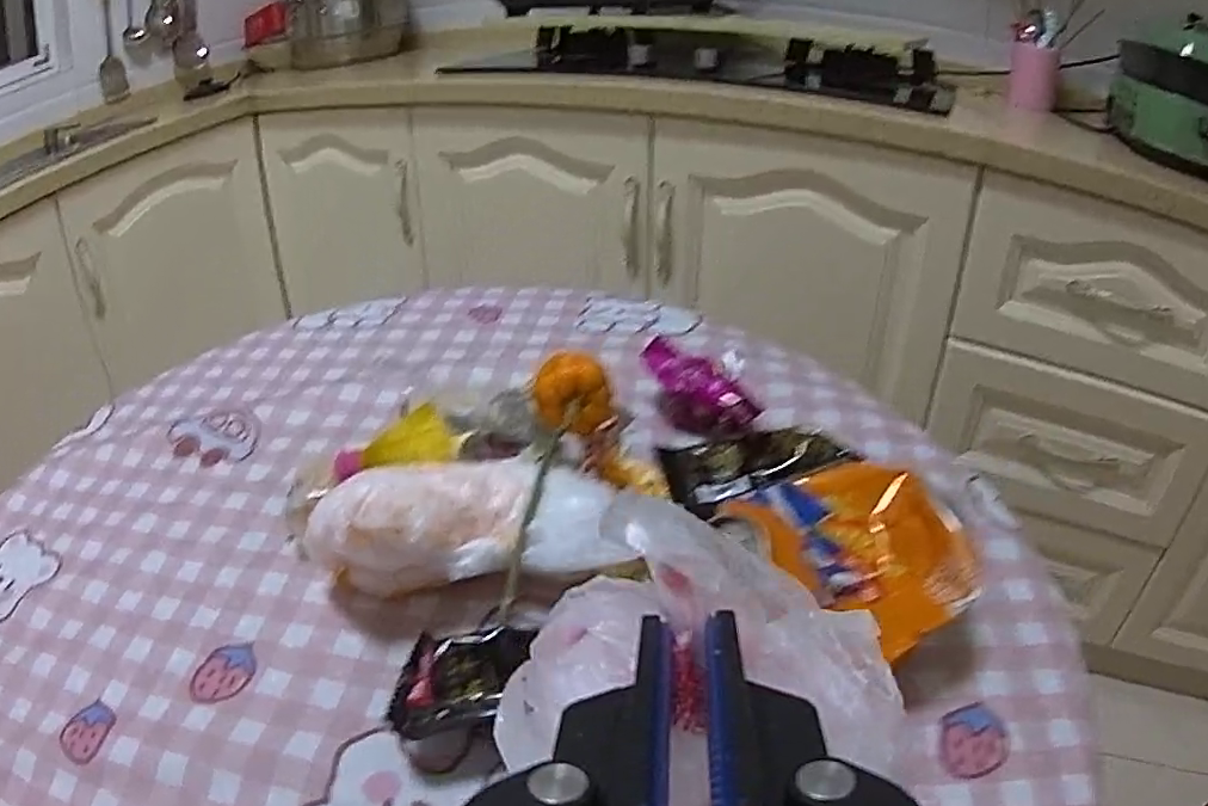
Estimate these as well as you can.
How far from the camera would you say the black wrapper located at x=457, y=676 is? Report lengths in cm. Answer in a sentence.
The camera is separated from the black wrapper located at x=457, y=676 by 22.2 cm.
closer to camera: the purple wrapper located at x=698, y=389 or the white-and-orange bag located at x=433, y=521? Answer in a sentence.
Depth-wise, of the purple wrapper located at x=698, y=389 and the white-and-orange bag located at x=433, y=521, the nearer is the white-and-orange bag.
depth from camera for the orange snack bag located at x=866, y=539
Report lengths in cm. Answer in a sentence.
Seen from the camera, the orange snack bag located at x=866, y=539 lies at a depth of 28.0 cm.
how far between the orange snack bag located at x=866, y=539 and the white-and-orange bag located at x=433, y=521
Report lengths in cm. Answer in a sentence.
The 3D distance between the orange snack bag located at x=866, y=539 and the white-and-orange bag located at x=433, y=521 comes to 16.3 cm.
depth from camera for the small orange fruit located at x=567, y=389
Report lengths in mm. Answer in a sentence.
Relative to the camera, the small orange fruit located at x=567, y=389 sits at a depth of 312 mm.
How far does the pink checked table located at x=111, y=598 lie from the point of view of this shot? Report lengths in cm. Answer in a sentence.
The pink checked table located at x=111, y=598 lies at roughly 25.5 cm from the camera.
